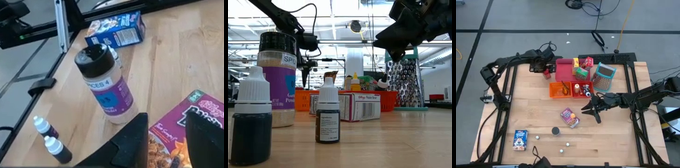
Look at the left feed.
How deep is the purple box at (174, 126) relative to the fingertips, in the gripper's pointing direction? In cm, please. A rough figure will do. roughly 11 centimetres
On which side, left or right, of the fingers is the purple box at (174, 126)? right
